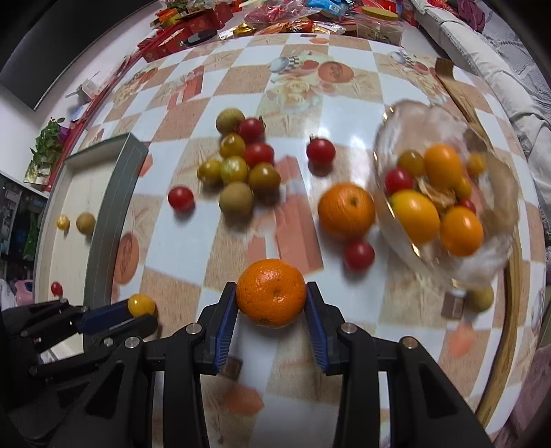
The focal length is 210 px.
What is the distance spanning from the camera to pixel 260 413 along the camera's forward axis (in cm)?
11.8

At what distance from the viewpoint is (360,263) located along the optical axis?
4.76 inches

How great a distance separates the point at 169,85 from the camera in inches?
9.62

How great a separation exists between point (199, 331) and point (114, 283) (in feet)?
0.530

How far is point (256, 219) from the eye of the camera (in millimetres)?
157

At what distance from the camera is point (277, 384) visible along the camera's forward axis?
12.3 centimetres

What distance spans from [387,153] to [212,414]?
0.250 meters

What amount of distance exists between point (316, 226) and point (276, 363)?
0.330ft

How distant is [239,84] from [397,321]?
0.283 metres

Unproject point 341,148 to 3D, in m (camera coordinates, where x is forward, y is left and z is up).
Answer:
(0.158, -0.059, 0.072)

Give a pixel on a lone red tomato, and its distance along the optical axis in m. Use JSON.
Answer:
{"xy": [320, 150], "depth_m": 0.141}

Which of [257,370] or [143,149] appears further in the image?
[143,149]

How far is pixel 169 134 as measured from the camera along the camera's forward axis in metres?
0.205

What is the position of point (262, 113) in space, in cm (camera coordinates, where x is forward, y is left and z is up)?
(18.4, 0.8, 12.0)

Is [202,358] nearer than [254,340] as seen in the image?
Yes

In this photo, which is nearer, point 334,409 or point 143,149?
point 334,409

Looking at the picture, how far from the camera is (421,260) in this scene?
82mm

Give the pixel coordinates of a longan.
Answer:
(480, 298)

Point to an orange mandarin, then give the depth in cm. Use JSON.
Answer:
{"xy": [271, 292], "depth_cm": 10.4}

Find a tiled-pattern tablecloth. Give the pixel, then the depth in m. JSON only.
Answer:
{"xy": [193, 248], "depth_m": 0.161}

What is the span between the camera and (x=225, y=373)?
0.132 m
